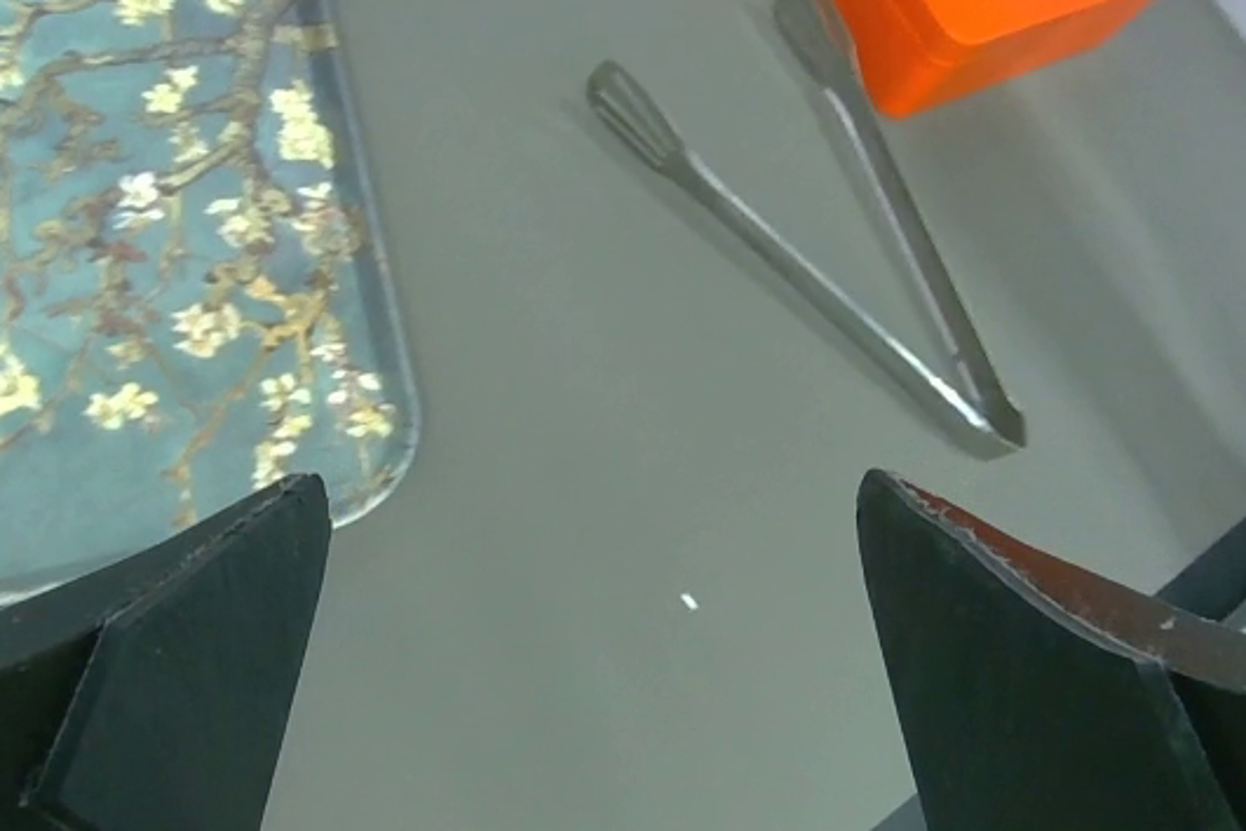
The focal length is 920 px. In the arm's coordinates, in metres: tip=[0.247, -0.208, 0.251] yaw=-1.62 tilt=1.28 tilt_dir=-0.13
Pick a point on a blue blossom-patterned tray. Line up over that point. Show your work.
Blue blossom-patterned tray: pixel (111, 306)
Going straight down, the gripper lands at: (446, 649)
Error right in the picture ≈ -0.142 m
Error up in the picture ≈ 0.126 m
Picture right, in the arm's axes = (cos(yaw), sin(yaw)) = (cos(-1.62), sin(-1.62)) = (-0.049, -0.999)
Picture up, in the arm's axes = (-sin(yaw), cos(yaw)) = (0.999, -0.049)
Move = error right * picture right + error up * picture up = -0.142 * (-0.049, -0.999) + 0.126 * (0.999, -0.049) = (0.133, 0.136) m
New position = tip + move = (0.247, -0.208) + (0.133, 0.136) = (0.380, -0.072) m
Length of the move = sqrt(0.133^2 + 0.136^2) = 0.190 m
Lined up before moving (within 0.02 m)? 0.190 >= 0.02, so no
